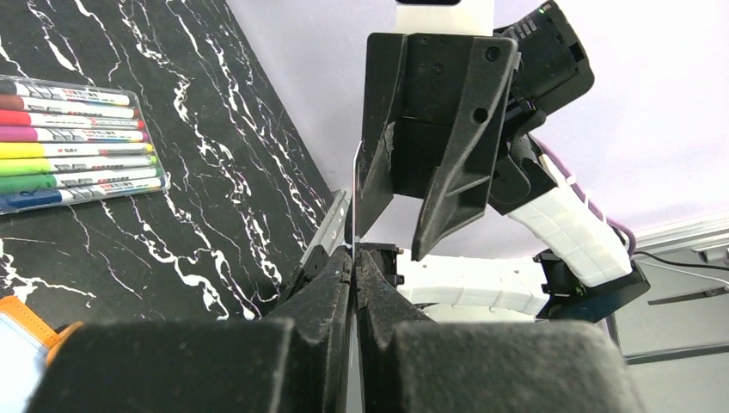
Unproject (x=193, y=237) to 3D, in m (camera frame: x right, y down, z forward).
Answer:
(-0.178, 0.030, 0.401)

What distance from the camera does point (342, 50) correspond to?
0.641 m

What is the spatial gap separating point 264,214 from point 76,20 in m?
0.291

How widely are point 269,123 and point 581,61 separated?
1.544 feet

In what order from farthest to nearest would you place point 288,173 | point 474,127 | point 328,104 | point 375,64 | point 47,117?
point 328,104 > point 288,173 > point 47,117 > point 375,64 > point 474,127

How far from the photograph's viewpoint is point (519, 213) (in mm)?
363

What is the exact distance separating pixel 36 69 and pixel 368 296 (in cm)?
37.2

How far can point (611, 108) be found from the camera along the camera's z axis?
601 millimetres

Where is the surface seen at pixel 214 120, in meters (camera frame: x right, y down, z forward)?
(-0.190, -0.119, 0.490)

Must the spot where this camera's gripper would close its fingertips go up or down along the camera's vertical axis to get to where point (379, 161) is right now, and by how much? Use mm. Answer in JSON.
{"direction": "up", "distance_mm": 45}

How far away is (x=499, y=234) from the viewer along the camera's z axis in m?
0.760

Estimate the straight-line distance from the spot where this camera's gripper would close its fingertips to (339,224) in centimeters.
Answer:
58.3

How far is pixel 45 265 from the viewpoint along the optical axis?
270 mm

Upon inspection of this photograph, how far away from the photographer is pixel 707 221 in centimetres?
64.7

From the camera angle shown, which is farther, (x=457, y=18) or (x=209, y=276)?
(x=209, y=276)

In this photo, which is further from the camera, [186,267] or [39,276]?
[186,267]

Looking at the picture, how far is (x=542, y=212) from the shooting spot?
36.4cm

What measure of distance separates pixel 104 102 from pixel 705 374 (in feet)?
9.183

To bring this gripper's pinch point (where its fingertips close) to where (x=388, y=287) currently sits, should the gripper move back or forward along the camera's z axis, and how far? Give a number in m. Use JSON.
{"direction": "back", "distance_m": 0.049}

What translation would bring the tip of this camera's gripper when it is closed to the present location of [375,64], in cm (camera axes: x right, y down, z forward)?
(1.2, -10.1, 6.3)

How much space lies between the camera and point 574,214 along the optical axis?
37.0cm

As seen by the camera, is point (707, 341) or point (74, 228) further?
point (707, 341)

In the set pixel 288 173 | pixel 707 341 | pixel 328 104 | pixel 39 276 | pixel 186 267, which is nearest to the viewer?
pixel 39 276

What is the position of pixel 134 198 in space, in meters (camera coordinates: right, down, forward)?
(-0.213, -0.011, 0.351)

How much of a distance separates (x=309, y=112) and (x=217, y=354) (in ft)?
2.322

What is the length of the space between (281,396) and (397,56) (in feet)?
0.665

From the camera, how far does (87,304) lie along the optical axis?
0.286 m
